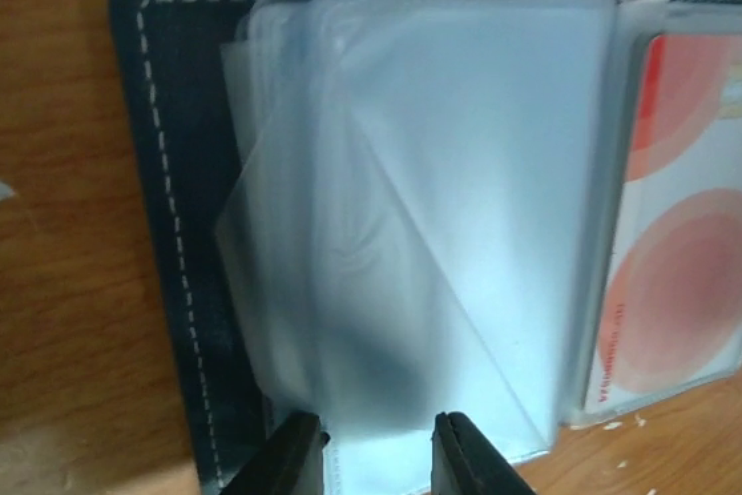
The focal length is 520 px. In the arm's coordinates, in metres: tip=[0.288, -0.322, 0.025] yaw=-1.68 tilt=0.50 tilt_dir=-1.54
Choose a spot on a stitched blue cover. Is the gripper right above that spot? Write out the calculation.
Stitched blue cover: at (173, 16)
Where the gripper would land: (368, 436)
Gap right in the picture ≈ -0.024 m
Gap up in the picture ≈ 0.072 m
Picture right, in the arm's axes = (cos(yaw), sin(yaw)) = (cos(-1.68), sin(-1.68)) = (-0.109, -0.994)
Picture up, in the arm's axes = (-sin(yaw), cos(yaw)) = (0.994, -0.109)
Move = gap right * picture right + gap up * picture up = -0.024 * (-0.109, -0.994) + 0.072 * (0.994, -0.109) = (0.074, 0.016) m
Target = tip + move = (0.288, -0.322) + (0.074, 0.016) = (0.362, -0.306) m
Distance to move = sqrt(0.074^2 + 0.016^2) = 0.076 m
Lined up (within 0.02 m)? 0.076 >= 0.02, so no
